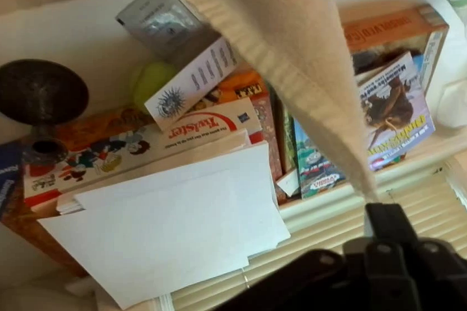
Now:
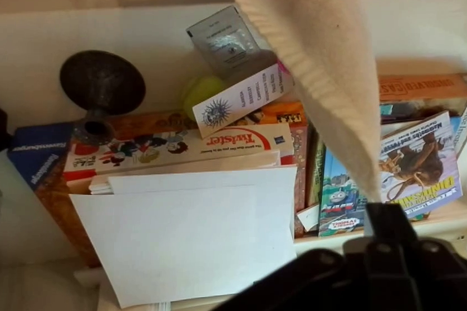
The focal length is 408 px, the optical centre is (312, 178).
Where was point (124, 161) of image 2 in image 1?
[87, 173]
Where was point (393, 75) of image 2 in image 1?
[347, 23]
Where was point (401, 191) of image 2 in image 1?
[375, 138]
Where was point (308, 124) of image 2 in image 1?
[269, 94]
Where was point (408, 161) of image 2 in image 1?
[378, 108]
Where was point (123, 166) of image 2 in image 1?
[86, 179]
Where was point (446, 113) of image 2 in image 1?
[407, 53]
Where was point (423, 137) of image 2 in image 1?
[389, 83]
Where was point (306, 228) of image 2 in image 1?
[289, 194]
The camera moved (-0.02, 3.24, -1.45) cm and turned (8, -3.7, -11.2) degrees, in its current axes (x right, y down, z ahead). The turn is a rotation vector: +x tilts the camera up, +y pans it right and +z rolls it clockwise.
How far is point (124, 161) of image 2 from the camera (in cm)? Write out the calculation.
Same point in image 1: (87, 173)
Lens distortion: small
Corrected for the turn = (87, 173) rotated by (-8, 3.7, 11.2) degrees = (120, 189)
Parallax in y = 189 - 161 = 28 px
Pixels from centre = 189 - 178 = 11 px
Depth = (focal length * move down - pixels from centre * move ahead) / parallax = (408 * 3.24 - 11 * (-1.45)) / 28 = (1321.92 - (-15.95)) / 28 = 1337.87 / 28 = 47.8 cm
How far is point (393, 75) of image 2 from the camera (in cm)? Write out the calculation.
Same point in image 1: (347, 23)
Lens distortion: small
Corrected for the turn = (347, 23) rotated by (-8, 3.7, 11.2) degrees = (395, 96)
Parallax in y = 96 - 75 = 21 px
Pixels from centre = 96 - 178 = -82 px
Depth = (focal length * move down - pixels from centre * move ahead) / parallax = (408 * 3.24 - (-82) * (-1.45)) / 21 = (1321.92 - 118.9) / 21 = 1203.02 / 21 = 57.3 cm
